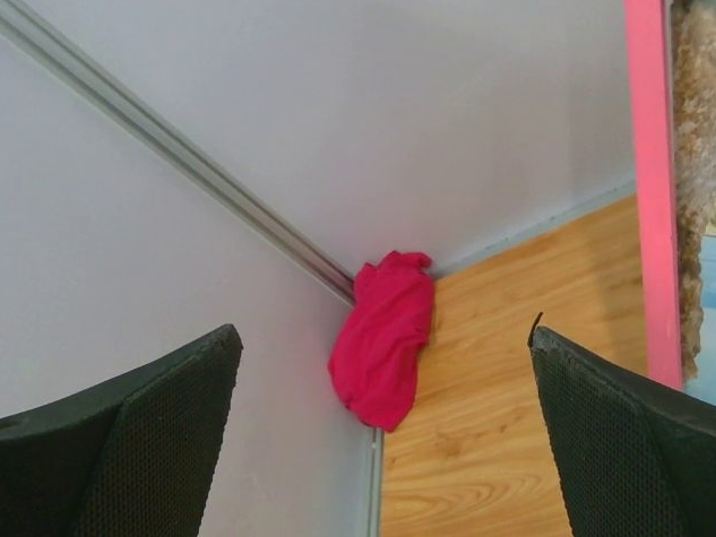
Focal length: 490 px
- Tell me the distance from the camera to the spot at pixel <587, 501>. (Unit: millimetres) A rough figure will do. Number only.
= 101
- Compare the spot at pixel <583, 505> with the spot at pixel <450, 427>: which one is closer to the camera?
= spot at pixel <583, 505>
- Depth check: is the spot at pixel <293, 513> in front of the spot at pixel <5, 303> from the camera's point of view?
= no
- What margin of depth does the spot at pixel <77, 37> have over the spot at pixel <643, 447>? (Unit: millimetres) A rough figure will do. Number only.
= 500
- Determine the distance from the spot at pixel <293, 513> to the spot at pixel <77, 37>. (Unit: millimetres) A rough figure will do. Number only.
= 614
